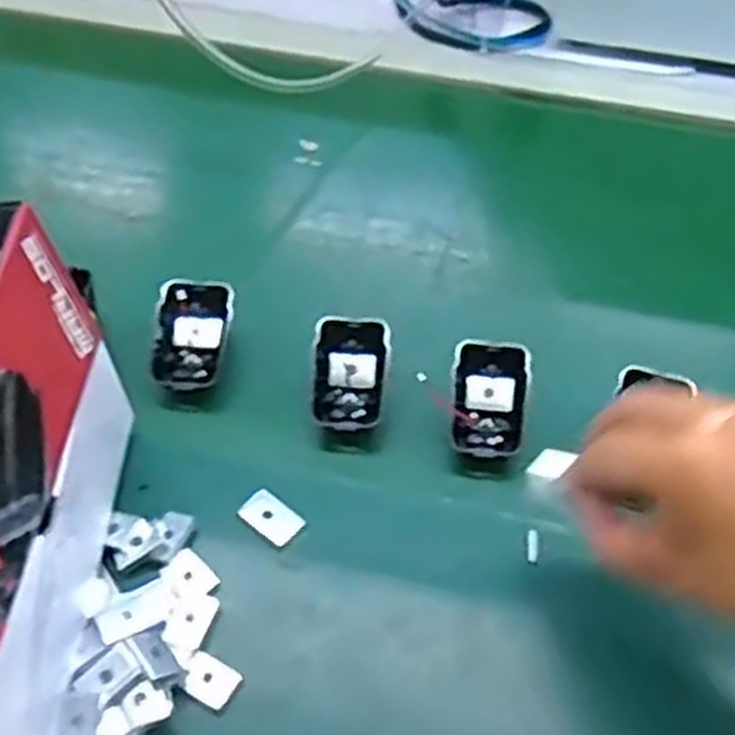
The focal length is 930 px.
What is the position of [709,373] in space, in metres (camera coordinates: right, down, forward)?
(0.235, 0.004, 0.627)

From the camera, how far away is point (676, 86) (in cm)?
78.2

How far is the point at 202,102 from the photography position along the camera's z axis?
874 mm

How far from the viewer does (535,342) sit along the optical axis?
66.2 centimetres

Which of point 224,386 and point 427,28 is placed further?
point 427,28

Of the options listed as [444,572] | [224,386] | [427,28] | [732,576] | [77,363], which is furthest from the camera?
[427,28]

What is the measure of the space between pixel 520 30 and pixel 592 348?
349 mm

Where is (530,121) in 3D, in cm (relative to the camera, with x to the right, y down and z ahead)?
(13.4, -20.0, 75.5)

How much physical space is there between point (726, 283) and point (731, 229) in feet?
0.139

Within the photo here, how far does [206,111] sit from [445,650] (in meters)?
0.585

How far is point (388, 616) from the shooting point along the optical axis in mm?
488

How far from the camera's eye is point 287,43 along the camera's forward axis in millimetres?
839

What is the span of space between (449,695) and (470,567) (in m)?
0.070

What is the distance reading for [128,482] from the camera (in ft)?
1.779

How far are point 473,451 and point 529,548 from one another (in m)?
0.071

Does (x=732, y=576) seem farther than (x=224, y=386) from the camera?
No

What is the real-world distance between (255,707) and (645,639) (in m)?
0.203

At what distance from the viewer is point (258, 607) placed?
0.492m

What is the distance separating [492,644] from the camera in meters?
0.477

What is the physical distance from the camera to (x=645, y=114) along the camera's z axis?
76.6 cm

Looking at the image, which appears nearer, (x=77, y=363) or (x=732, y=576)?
(x=732, y=576)

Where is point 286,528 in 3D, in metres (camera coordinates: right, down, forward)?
(-0.044, 0.089, 0.517)

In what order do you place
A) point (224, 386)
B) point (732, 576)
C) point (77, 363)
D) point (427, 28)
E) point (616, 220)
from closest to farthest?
point (732, 576)
point (77, 363)
point (224, 386)
point (616, 220)
point (427, 28)
